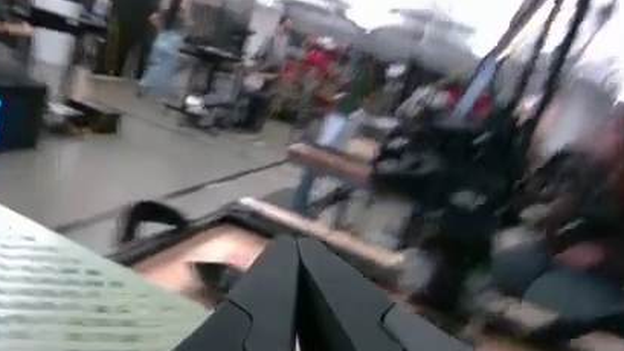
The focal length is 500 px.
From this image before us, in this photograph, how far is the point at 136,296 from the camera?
0.806 ft

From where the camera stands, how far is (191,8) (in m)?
5.521

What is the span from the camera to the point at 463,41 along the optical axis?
5.098m

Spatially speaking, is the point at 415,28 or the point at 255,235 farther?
the point at 415,28

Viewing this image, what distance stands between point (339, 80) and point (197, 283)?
5.124 m

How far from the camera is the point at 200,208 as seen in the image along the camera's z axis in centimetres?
338.9

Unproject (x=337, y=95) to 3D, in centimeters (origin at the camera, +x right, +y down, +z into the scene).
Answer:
(27.2, -89.7, 562.4)

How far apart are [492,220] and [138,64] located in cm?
536.1

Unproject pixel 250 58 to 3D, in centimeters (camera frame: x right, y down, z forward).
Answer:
(-71.9, -135.1, 569.7)

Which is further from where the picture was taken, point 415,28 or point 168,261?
point 415,28

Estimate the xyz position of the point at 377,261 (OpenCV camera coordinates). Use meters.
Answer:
(0.106, 0.143, 0.838)

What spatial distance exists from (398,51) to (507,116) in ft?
15.989

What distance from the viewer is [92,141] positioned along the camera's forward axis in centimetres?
409.7

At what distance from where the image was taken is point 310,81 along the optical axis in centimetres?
570.5

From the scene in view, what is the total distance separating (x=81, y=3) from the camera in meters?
4.097

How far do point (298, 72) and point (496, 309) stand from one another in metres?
5.096

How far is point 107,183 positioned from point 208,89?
282.9cm

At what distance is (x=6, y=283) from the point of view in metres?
0.217

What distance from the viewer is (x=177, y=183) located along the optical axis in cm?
374.3

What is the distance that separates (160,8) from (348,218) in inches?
139.06

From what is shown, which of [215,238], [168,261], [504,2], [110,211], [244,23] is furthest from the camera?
[244,23]

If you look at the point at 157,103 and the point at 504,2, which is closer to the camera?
the point at 504,2

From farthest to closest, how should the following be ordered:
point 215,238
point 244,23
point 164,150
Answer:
point 244,23 > point 164,150 > point 215,238
